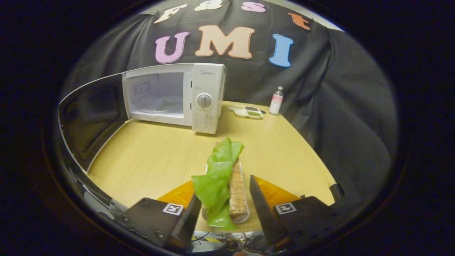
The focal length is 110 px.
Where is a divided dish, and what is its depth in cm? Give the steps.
Pixel: (247, 111)
Edge pixels: (231, 109), (263, 114)
Apparent size = √((263 − 231)² + (114 − 109)²) = 32 px
Physical size ≈ 18.2 cm
Depth = focal length × physical size / apparent size = 110 × 18.2 / 32 = 62.6 cm
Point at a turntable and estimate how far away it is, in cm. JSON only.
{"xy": [161, 106], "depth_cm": 42.6}
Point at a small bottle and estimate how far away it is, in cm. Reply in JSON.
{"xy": [276, 100], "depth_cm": 62.1}
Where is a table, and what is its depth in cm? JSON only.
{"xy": [149, 160], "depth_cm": 25.7}
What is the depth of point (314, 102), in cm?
71.1
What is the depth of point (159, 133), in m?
0.37
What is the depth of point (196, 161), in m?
0.29
